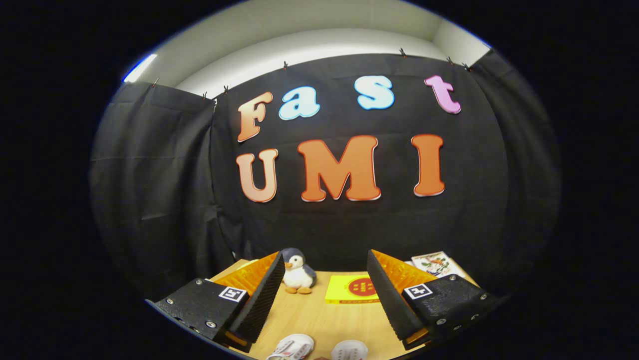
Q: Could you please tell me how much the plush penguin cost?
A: I'm afraid I can't tell the penguin's price from the photo.
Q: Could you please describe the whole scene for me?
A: Black curtains hang behind a light wooden table, with large letters reading "Fast UMI" attached to them. On the table are a toy penguin, a yellow item with a red round design, a pale item with a picture on it and two whitish objects near the front. Two gripper fingers with black and orange parts reach in from the left and right.
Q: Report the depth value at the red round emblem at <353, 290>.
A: 0.460 m.
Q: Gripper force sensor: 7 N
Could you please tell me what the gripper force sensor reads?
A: The gripper force sensor reads 7 N.
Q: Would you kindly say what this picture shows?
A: A fisheye view shows two gripper fingers over a wooden table with a plush penguin and a few other items, in front of a black curtain with colourful letters on it.
